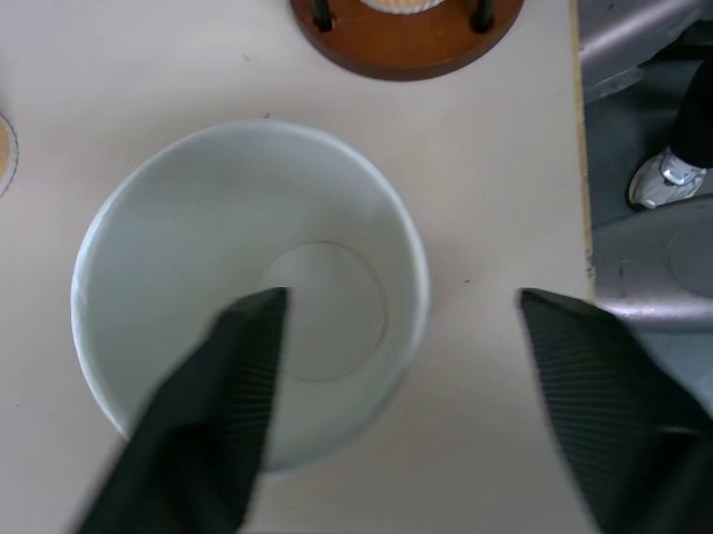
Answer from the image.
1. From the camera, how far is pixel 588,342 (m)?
It's roughly 0.075 meters from the lens.
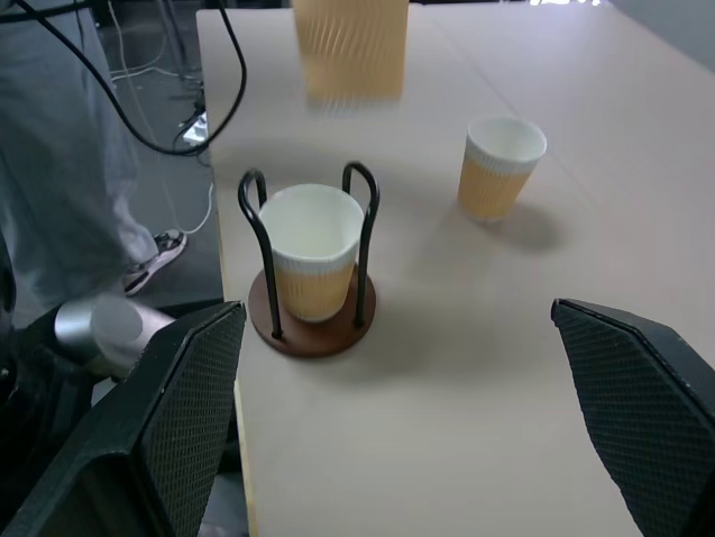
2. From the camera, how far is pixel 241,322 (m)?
It's roughly 0.101 meters from the lens.
